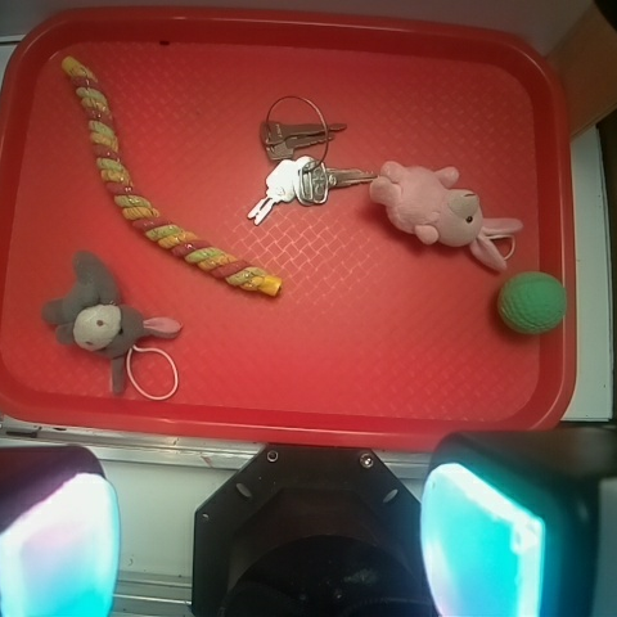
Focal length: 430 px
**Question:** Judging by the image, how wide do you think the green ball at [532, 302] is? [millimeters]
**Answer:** ~42 millimeters

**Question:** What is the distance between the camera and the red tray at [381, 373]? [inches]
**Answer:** ~11.3 inches

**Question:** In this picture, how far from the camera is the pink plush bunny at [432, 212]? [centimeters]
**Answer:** ~27.1 centimeters

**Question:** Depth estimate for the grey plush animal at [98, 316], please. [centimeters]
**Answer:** ~25.7 centimeters

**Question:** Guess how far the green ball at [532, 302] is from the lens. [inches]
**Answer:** ~10.4 inches

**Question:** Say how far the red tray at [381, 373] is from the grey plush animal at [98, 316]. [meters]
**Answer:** ~0.187 meters

